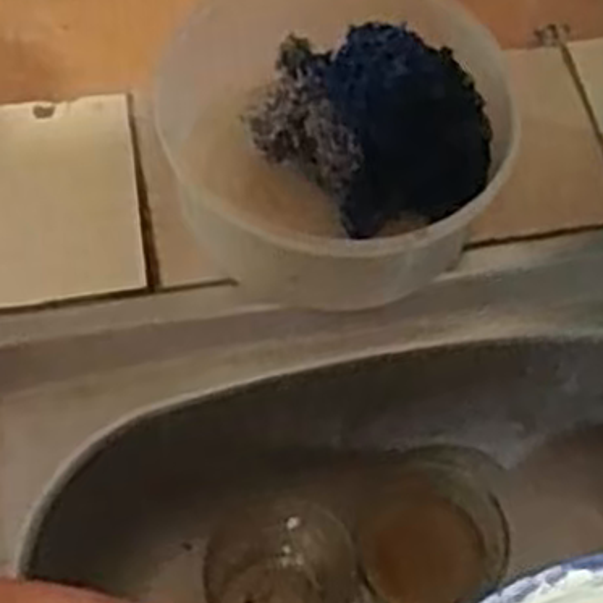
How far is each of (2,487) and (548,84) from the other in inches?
14.12

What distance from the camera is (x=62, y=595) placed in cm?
37.4

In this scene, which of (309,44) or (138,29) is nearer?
(309,44)

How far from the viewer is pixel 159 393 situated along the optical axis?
0.57 metres

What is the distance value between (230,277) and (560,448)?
0.769 ft

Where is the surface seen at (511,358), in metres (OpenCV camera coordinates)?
(0.110, 0.030, 0.606)

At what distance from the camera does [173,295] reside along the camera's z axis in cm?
57.8

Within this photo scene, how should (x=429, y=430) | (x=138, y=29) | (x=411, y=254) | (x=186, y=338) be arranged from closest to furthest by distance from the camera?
(x=411, y=254)
(x=186, y=338)
(x=429, y=430)
(x=138, y=29)

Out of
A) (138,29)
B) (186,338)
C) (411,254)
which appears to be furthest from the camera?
(138,29)

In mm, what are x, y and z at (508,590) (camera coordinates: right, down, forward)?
(66, 91, 374)

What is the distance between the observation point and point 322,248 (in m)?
0.51

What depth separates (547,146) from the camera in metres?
0.63

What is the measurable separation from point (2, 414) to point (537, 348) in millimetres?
264

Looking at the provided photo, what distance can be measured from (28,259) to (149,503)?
15.3 cm

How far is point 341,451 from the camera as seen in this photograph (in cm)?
64.7

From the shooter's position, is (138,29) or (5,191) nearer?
(5,191)

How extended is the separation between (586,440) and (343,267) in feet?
0.77

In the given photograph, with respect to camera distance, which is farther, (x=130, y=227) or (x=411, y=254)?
(x=130, y=227)

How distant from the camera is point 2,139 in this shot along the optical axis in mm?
615

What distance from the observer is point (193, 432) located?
1.972 feet

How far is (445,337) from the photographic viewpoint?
594mm

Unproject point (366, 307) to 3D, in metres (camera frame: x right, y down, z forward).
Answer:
(0.032, 0.003, 0.584)

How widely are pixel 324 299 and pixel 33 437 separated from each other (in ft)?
0.48
